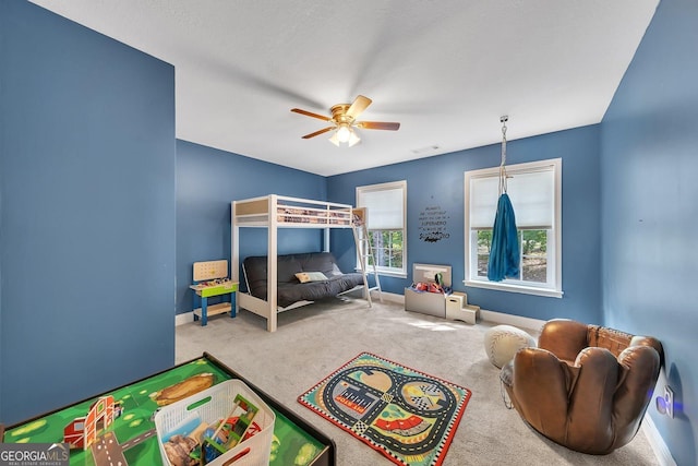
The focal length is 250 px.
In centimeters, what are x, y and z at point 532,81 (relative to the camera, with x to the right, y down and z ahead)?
(153, -126, 212)

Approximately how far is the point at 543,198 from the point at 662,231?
2078 mm

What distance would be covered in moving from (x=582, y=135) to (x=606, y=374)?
288 centimetres

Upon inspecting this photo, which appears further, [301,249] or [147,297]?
[301,249]

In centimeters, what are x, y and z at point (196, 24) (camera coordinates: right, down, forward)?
(-94, -129, 158)

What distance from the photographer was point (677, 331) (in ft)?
4.24

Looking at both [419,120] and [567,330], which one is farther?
[419,120]

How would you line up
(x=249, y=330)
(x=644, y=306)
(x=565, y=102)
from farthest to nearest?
(x=249, y=330) → (x=565, y=102) → (x=644, y=306)

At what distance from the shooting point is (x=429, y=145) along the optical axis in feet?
12.1

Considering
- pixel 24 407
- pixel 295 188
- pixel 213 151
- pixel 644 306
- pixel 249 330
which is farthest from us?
pixel 295 188

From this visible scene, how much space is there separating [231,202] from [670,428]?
471 centimetres

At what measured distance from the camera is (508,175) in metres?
3.51

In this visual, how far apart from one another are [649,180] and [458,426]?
6.54 ft

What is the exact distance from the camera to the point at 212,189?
383 cm

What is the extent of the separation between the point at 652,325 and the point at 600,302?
1675mm

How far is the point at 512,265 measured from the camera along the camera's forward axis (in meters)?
3.13

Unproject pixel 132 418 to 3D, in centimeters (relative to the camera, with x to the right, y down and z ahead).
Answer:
(-74, 63, 87)

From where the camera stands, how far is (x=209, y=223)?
12.5 feet

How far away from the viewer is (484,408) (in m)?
1.85

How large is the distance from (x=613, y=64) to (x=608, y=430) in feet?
8.07

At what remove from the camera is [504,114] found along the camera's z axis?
8.85 ft

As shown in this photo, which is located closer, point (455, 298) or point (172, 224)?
point (172, 224)

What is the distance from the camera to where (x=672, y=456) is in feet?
4.39
